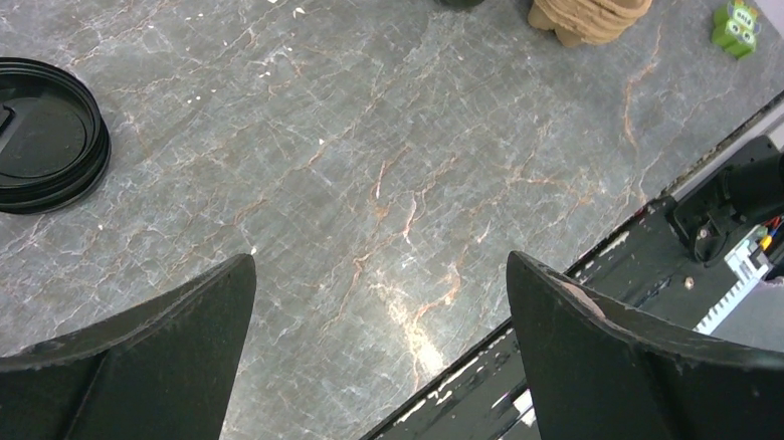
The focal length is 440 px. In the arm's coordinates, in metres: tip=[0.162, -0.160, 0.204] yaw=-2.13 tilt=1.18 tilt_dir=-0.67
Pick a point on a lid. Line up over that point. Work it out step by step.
Lid: pixel (30, 134)
Where the gripper would land: (315, 301)
Gap right in the picture ≈ -0.188 m
Gap up in the picture ≈ 0.099 m
Picture right, in the arm's axes = (cos(yaw), sin(yaw)) = (cos(-2.13), sin(-2.13)) = (-0.531, -0.848)
Picture up, in the arm's axes = (-sin(yaw), cos(yaw)) = (0.848, -0.531)
Move = gap right * picture right + gap up * picture up = -0.188 * (-0.531, -0.848) + 0.099 * (0.848, -0.531) = (0.184, 0.107) m
Target = tip + move = (0.162, -0.160) + (0.184, 0.107) = (0.346, -0.053) m
Length of the move = sqrt(0.184^2 + 0.107^2) = 0.213 m
Lined up already (within 0.02 m)? 0.213 >= 0.02, so no
